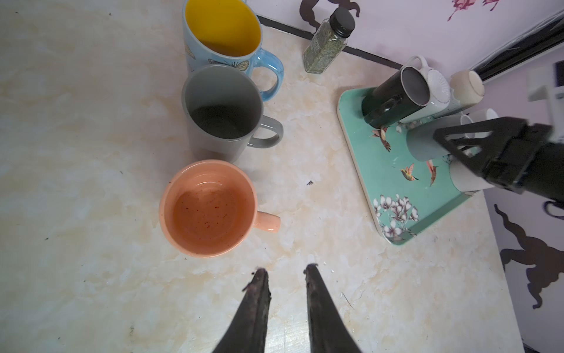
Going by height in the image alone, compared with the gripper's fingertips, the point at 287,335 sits lower.
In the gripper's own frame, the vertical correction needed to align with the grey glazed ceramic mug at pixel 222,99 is 47 mm up.
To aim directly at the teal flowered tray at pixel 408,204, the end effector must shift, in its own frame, down.
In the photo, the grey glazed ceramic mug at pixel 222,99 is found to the left of the gripper.
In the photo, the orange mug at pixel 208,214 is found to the left of the gripper.
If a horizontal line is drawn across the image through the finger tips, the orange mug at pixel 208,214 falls above it.
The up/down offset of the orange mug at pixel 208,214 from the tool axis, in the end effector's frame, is 84 mm down.
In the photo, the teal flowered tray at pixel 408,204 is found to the right of the gripper.
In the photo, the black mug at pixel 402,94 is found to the right of the gripper.
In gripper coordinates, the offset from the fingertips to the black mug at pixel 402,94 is 214 mm right, 39 mm up and 305 mm forward.
